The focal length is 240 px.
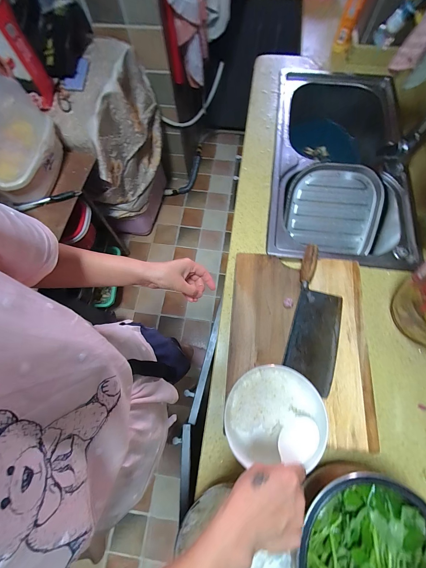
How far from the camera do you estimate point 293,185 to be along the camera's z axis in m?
0.74

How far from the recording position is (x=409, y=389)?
0.52m

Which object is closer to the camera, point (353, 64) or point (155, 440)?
point (155, 440)

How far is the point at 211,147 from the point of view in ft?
6.18

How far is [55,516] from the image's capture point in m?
0.20

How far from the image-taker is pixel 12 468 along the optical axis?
0.609 feet

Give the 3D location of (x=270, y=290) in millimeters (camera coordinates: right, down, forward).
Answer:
(136, 15, 560)

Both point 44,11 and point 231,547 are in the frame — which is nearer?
point 231,547

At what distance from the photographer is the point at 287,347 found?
0.51 m

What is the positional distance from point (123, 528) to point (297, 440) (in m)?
1.23

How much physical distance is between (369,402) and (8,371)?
598mm

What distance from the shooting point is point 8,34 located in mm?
742

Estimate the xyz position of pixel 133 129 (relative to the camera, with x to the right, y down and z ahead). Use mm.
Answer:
(-355, -697, 1070)

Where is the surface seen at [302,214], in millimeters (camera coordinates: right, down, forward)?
(299, -230, 788)

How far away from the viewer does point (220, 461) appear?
1.583 feet

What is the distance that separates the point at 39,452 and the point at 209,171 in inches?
75.23

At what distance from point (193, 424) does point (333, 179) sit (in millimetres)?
791

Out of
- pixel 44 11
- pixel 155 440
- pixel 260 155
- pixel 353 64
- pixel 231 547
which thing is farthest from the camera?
pixel 44 11

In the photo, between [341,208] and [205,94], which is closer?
[341,208]

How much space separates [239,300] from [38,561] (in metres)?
0.46

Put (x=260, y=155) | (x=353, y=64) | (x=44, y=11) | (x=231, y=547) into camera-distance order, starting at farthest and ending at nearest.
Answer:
(x=44, y=11)
(x=353, y=64)
(x=260, y=155)
(x=231, y=547)

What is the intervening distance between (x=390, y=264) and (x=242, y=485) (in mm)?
618

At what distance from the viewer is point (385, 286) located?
58.7 cm
